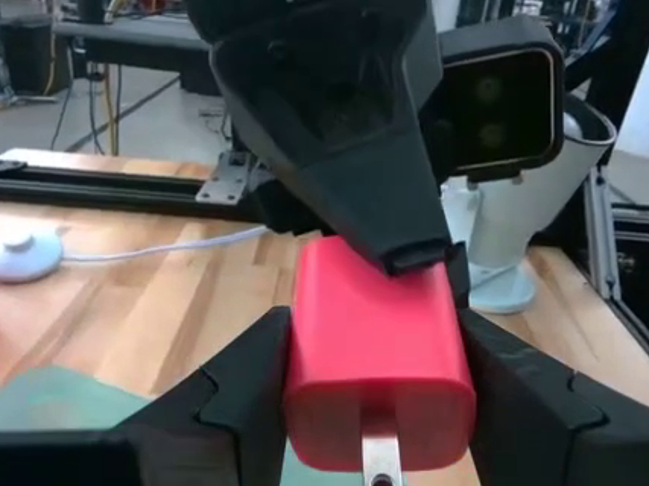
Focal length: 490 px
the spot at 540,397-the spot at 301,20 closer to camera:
the spot at 540,397
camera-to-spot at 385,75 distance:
11cm
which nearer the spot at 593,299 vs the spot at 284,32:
the spot at 284,32
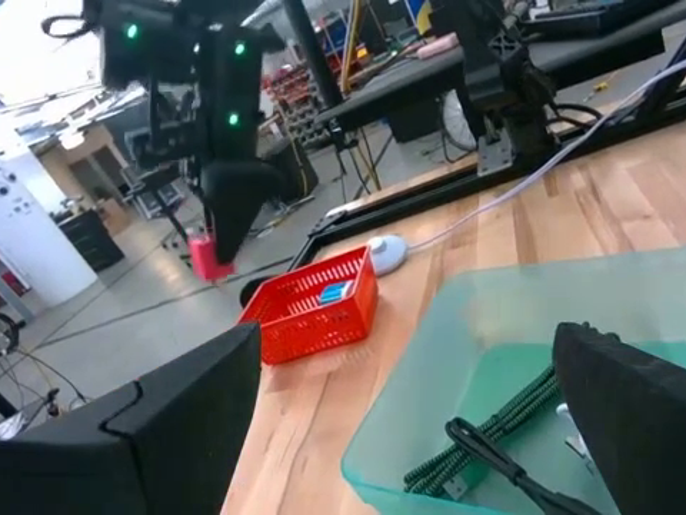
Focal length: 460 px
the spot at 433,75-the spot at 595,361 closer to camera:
the spot at 595,361
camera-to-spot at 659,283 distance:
28cm
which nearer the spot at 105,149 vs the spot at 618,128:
the spot at 618,128
